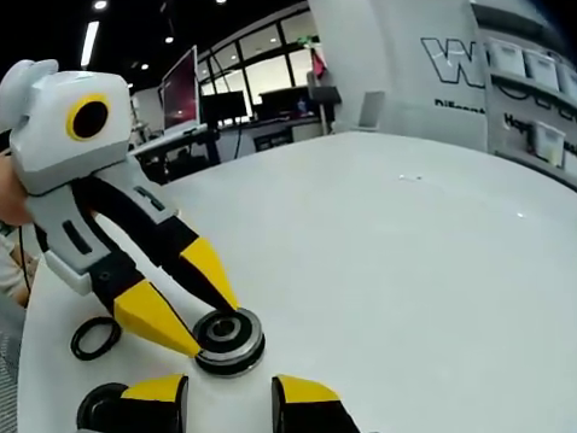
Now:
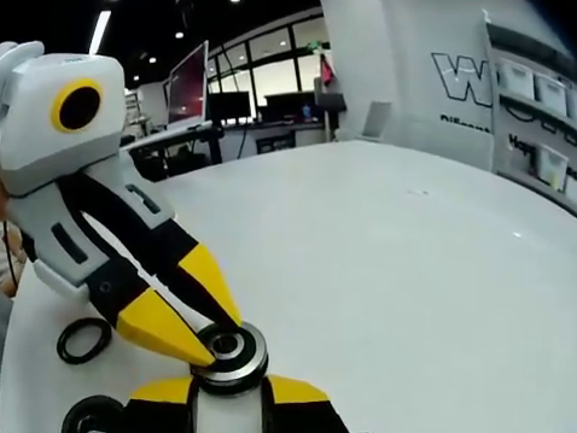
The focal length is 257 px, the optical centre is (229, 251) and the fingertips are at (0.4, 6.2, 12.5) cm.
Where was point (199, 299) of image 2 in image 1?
[200, 287]
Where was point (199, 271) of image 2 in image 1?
[200, 261]
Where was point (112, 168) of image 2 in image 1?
[122, 171]
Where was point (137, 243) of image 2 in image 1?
[143, 237]
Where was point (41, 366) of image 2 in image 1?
[56, 363]
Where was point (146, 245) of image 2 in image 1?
[152, 238]
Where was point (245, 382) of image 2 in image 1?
[242, 361]
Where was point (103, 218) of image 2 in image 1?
[113, 216]
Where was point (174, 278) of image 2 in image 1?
[177, 267]
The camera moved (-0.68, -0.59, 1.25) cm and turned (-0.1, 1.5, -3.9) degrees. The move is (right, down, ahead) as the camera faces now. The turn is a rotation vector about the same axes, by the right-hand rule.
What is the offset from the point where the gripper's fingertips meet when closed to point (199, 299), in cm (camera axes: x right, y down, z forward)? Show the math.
In image 1: (200, 287)
Lens distortion: small
With the camera's turn undone = (200, 287) rotated by (0.1, -1.5, 3.9) degrees = (191, 284)
Disparity in y = 284 - 299 = -15 px
Pixels from centre = 284 - 251 = 33 px
Depth = (focal length * move down - pixels from centre * move ahead) / disparity = (257 * (-0.59) - 33 * 1.25) / (-15) = (-151.63 - 41.25) / (-15) = -192.88 / (-15) = 12.9 cm
Right of the camera = (x - centre x) * depth / focal length = (199 - 229) * 12.9 / 257 = -1.5 cm
Down from the camera = (y - centre y) * depth / focal length = (299 - 251) * 12.9 / 257 = 2.4 cm
From the fingertips = (right, down, depth) - fingertips = (-1.5, 2.4, 12.9) - (0.4, 6.2, 12.5) = (-1.9, -3.8, 0.4) cm
Between the fingers? no
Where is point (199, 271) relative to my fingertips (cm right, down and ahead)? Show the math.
In image 1: (200, 261)
Lens distortion: small
With the camera's turn undone = (200, 261) rotated by (0.1, -1.5, 3.9) degrees = (193, 258)
Disparity in y = 258 - 271 = -13 px
Pixels from centre = 258 - 251 = 7 px
Depth = (focal length * move down - pixels from centre * move ahead) / disparity = (257 * (-0.59) - 7 * 1.25) / (-13) = (-151.63 - 8.75) / (-13) = -160.38 / (-13) = 12.3 cm
Right of the camera = (x - centre x) * depth / focal length = (199 - 229) * 12.3 / 257 = -1.4 cm
Down from the camera = (y - centre y) * depth / focal length = (271 - 251) * 12.3 / 257 = 1.0 cm
From the fingertips = (right, down, depth) - fingertips = (-1.4, 1.0, 12.3) - (0.4, 6.2, 12.5) = (-1.8, -5.2, -0.2) cm
Between the fingers? no
